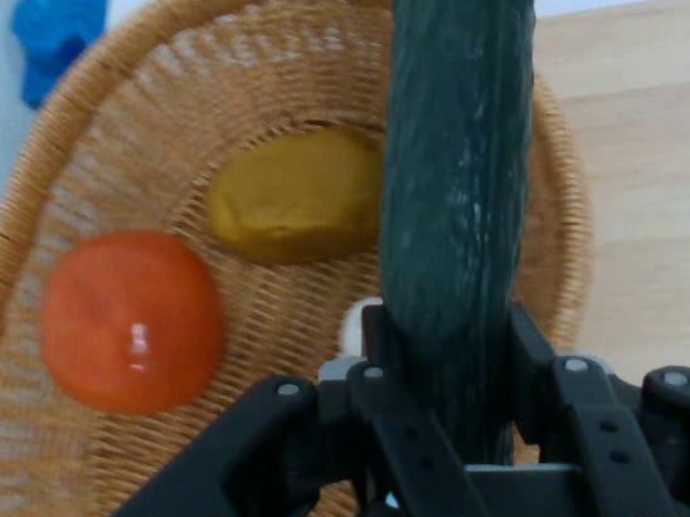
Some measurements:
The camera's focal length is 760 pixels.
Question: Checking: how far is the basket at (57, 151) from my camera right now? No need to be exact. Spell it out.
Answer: Fourteen inches.

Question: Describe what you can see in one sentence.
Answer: A black gripper holds a dark green cucumber over a woven basket containing an orange-red tomato, a brownish-yellow potato-like item and a partly hidden white object.

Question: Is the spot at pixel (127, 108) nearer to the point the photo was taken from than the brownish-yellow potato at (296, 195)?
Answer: No.

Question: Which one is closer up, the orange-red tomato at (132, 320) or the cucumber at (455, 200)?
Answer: The cucumber.

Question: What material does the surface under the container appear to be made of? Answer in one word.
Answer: Wood

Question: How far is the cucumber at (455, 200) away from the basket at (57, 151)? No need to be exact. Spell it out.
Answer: Ten inches.

